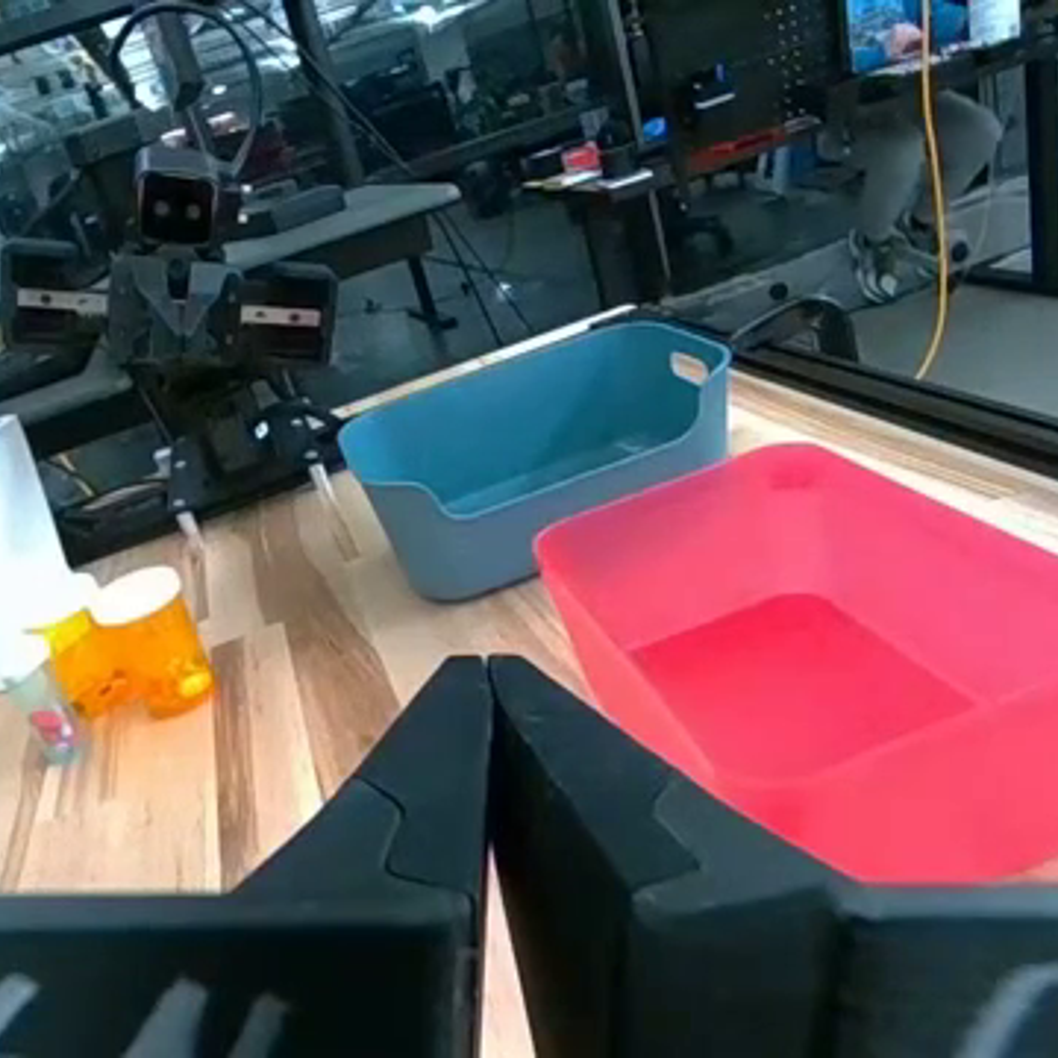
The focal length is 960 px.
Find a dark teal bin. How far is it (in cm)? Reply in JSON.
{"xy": [571, 424], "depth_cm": 61.4}
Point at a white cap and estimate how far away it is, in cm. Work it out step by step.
Pixel: (145, 589)
Endpoints: (96, 616), (177, 575)
Size in pixels = sqrt((177 - 96)^2 + (616 - 575)^2) = 91 px
Real size: about 4.6 cm
Distance = focal length * real size / size in pixels = 960 * 4.6 / 91 = 48.5 cm
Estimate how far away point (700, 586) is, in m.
0.418
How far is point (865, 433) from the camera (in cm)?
54.5
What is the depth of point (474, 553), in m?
0.485
